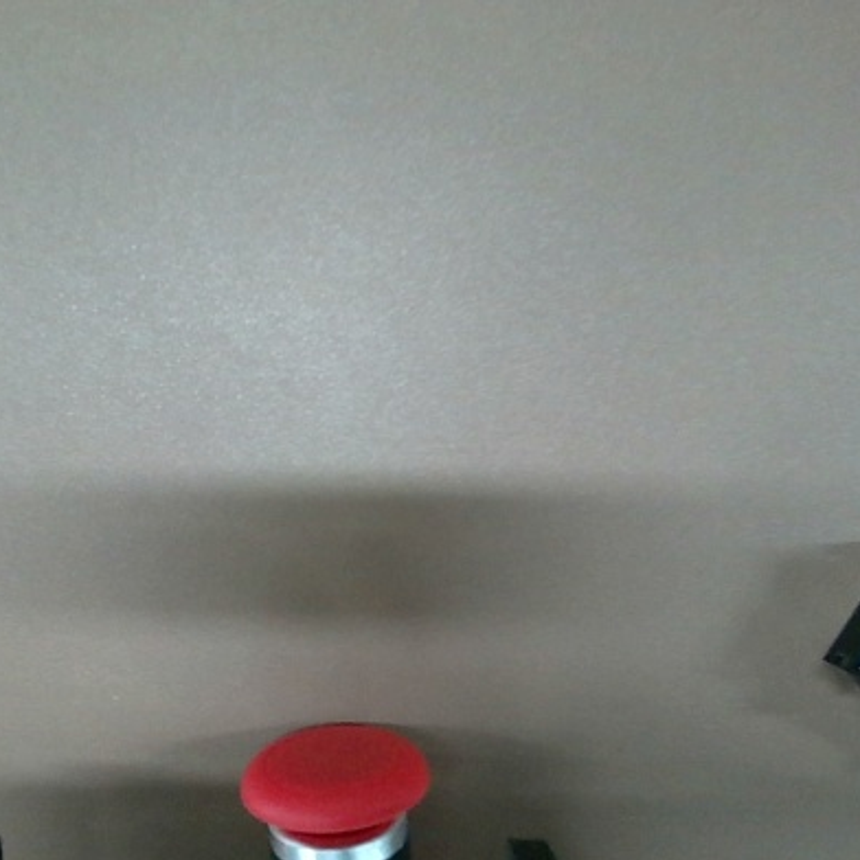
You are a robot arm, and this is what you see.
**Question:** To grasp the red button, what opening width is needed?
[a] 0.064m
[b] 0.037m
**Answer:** b

